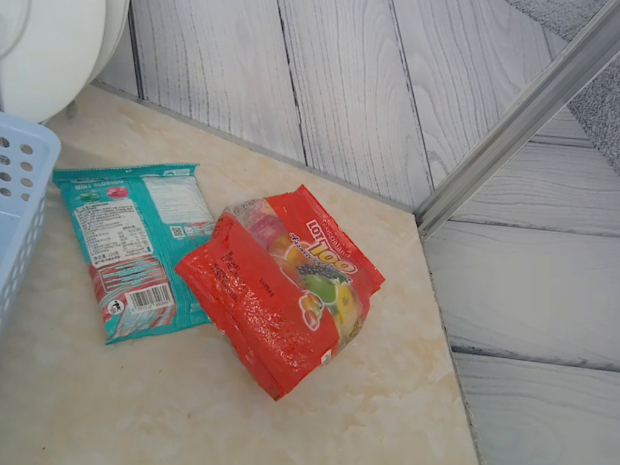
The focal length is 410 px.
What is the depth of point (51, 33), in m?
0.28
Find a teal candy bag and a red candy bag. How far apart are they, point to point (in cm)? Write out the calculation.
Teal candy bag: pixel (142, 220), depth: about 35.5 cm
Red candy bag: pixel (282, 280), depth: about 32.5 cm
Offset in the image plane: about 13.1 cm
Depth offset = 35.5 - 32.5 = 3.0 cm
Straight-line distance = sqrt(offset in the image plane^2 + depth offset^2) = sqrt(13.1^2 + 3.0^2) = 13.4 cm
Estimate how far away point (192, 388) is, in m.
0.31
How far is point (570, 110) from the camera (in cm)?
46.5
